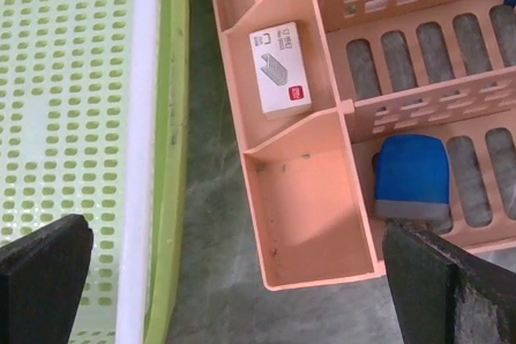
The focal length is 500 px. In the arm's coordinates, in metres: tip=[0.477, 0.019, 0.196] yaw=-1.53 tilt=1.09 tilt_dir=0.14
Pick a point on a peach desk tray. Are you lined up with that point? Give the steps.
Peach desk tray: pixel (299, 206)
Where the gripper would land if lowered vertically: (302, 253)
Gap right in the image ≈ -0.002 m
Gap up in the image ≈ 0.031 m
Image right, in the arm's axes = (cos(yaw), sin(yaw)) = (cos(-1.53), sin(-1.53)) = (0.041, -0.999)
Image up, in the arm's axes = (-sin(yaw), cos(yaw)) = (0.999, 0.041)
Move = gap right × image right + gap up × image up = -0.002 × (0.041, -0.999) + 0.031 × (0.999, 0.041) = (0.031, 0.003) m
New position = tip + move = (0.477, 0.019) + (0.031, 0.003) = (0.508, 0.022) m
Length of the move = √(0.031² + 0.003²) = 0.031 m
Lined up (within 0.02 m)? 0.031 ≥ 0.02, so no
